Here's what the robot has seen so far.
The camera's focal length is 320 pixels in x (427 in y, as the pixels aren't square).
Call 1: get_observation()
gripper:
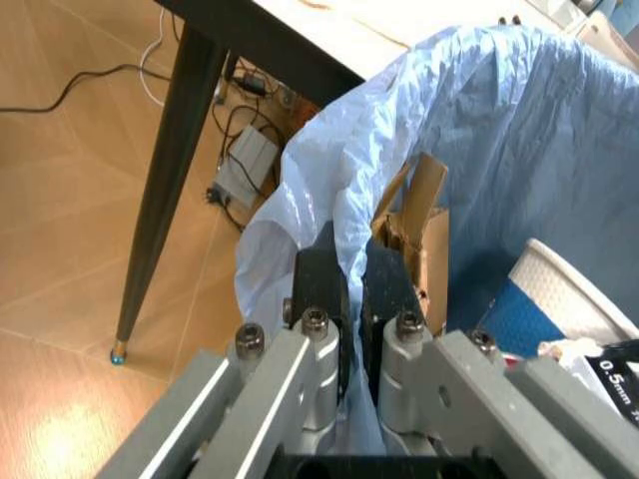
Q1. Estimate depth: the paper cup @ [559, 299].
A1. around 0.182 m

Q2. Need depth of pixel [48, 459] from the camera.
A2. around 0.641 m

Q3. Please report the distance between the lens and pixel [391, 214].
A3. around 0.177 m

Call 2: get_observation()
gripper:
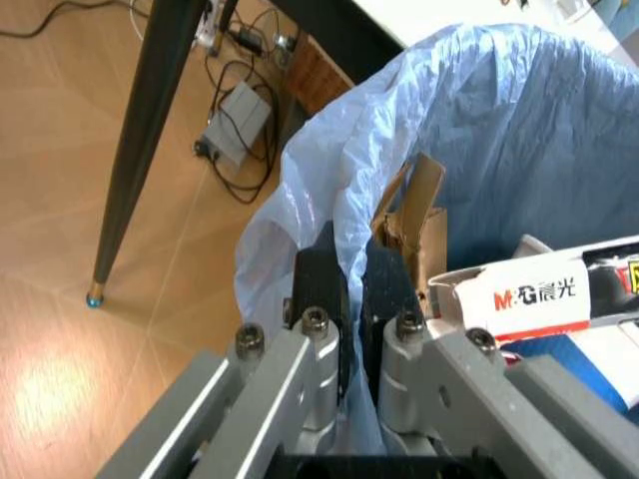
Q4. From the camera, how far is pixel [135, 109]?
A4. around 0.413 m

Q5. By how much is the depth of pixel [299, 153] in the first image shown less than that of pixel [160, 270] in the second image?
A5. 0.699 m

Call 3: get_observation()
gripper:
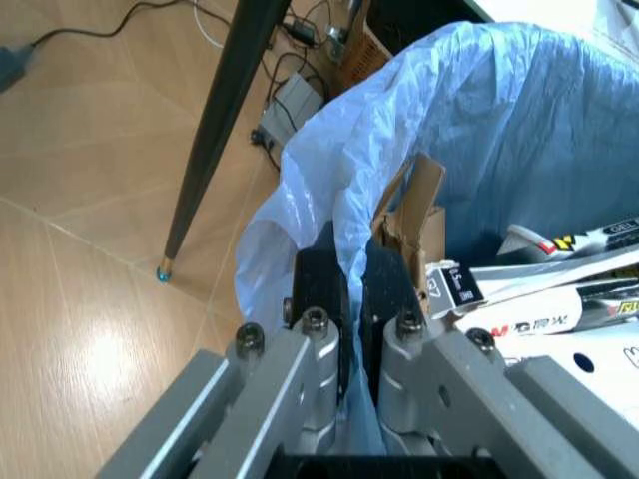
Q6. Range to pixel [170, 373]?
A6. around 0.763 m

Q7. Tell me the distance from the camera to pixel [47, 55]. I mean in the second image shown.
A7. around 0.865 m

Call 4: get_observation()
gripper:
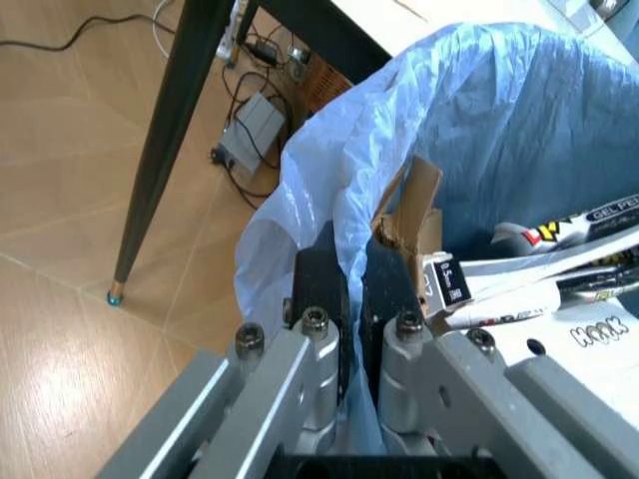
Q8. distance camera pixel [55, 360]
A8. around 0.661 m

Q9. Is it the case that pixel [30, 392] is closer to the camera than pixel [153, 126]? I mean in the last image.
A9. no

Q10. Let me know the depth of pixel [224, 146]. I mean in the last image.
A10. around 1.002 m

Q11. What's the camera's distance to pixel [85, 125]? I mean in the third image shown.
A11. around 0.847 m

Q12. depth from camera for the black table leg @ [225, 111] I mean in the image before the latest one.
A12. around 0.456 m

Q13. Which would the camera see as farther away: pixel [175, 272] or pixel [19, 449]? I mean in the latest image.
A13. pixel [175, 272]

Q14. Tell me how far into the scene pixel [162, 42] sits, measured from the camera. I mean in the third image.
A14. around 1.025 m

